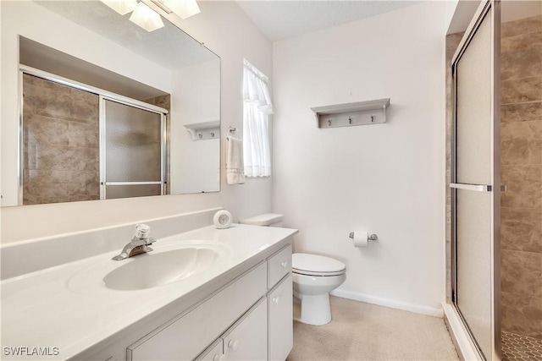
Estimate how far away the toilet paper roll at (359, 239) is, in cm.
199.4
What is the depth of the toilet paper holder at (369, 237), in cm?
202.0
